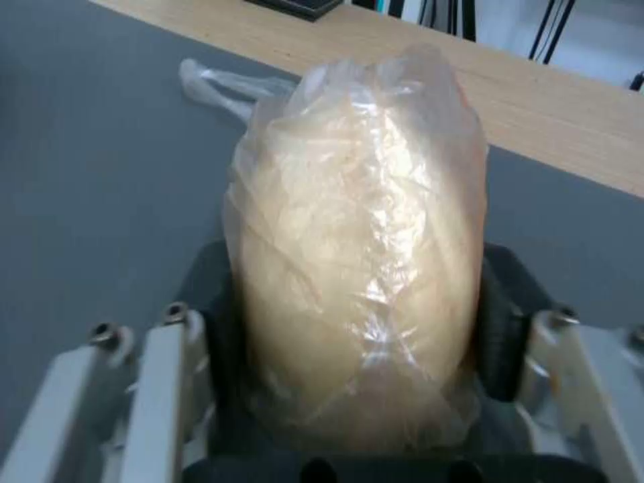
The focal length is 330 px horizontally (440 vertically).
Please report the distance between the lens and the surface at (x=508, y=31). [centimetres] I'd say 231.3 centimetres.
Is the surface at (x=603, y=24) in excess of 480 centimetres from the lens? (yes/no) no
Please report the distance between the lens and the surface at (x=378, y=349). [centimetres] Roughly 8.2 centimetres.
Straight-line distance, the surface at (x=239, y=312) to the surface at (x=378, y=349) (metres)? Best guess: 0.045 metres.
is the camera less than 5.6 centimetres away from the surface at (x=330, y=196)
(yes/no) no
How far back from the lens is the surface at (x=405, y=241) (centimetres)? Somewhere near 8.6 centimetres.
